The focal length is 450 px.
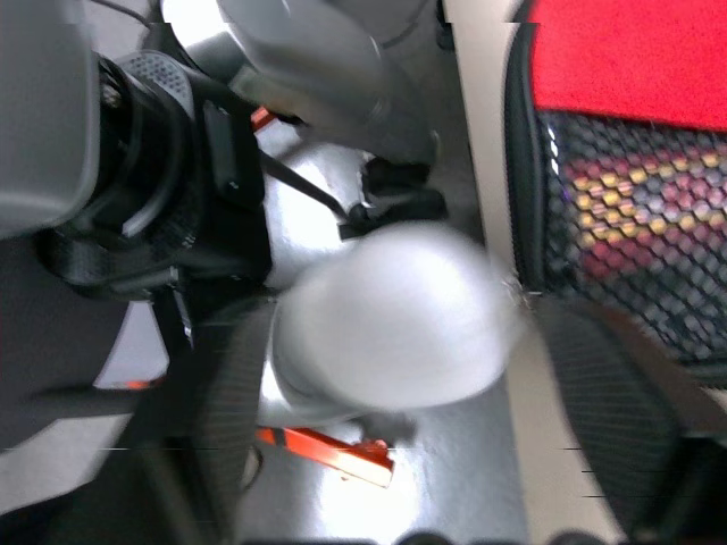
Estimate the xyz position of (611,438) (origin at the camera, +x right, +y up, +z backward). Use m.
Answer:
(0.044, -0.029, -0.075)

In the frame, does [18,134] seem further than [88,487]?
Yes

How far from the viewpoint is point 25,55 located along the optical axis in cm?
12.0

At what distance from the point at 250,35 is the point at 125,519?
29.3cm

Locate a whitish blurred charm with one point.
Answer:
(392, 311)

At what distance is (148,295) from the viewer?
0.709ft

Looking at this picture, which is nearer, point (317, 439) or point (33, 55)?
point (33, 55)

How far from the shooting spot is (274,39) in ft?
0.994

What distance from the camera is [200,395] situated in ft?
0.229

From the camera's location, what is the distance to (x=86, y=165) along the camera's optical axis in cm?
13.8

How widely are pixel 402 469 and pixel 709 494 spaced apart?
38.18 inches

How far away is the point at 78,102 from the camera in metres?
0.134

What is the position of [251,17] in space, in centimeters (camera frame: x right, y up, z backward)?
(-6.7, 16.4, -28.5)

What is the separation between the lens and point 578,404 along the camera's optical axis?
3.50 inches

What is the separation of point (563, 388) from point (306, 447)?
78.1cm

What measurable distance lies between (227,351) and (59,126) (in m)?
0.098

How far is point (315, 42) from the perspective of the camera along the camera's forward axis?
0.336m

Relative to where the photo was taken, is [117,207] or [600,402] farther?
[117,207]
